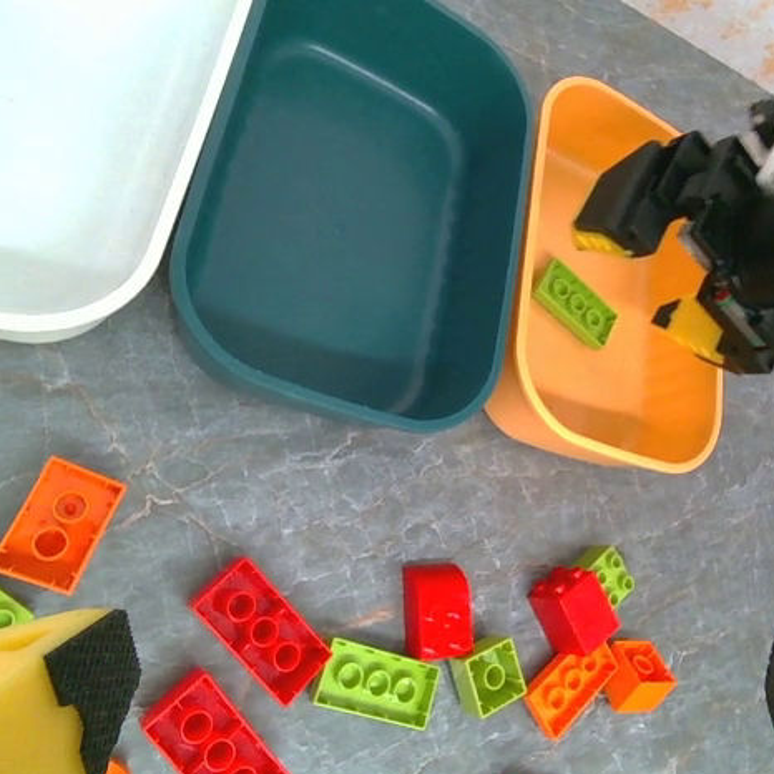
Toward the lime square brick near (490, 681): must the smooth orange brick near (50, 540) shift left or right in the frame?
Right.

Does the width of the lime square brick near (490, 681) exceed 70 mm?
Nope.

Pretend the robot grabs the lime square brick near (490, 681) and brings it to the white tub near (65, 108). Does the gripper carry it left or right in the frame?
Left.

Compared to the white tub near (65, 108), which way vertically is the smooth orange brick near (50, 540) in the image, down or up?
Down.

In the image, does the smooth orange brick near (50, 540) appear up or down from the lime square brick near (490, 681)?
Up.

